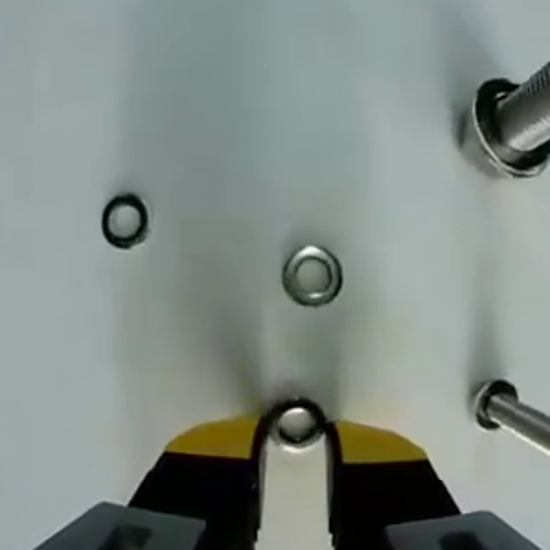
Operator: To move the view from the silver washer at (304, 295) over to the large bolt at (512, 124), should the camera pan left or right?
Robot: right
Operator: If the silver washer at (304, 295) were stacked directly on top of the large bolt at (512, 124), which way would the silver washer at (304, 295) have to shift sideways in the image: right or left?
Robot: right
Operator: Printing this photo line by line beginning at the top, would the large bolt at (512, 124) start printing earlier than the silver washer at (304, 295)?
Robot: yes
